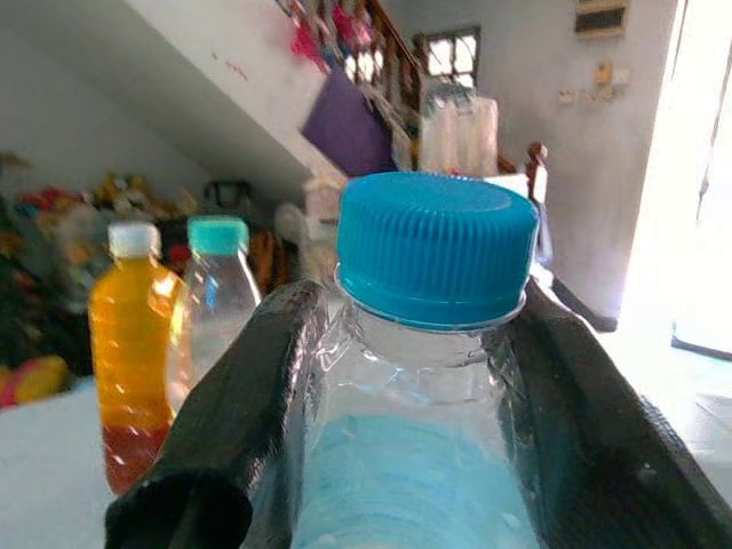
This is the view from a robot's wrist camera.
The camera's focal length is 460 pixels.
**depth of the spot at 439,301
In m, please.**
Estimated at 0.065 meters.

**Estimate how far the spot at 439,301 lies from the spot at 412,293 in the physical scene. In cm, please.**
approx 0.4 centimeters

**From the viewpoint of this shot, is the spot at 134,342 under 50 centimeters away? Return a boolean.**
True

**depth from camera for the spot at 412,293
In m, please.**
0.065 meters or so.

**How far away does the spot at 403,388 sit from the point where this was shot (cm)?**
That's 8.1 centimeters.

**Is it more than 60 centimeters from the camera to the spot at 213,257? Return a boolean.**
False

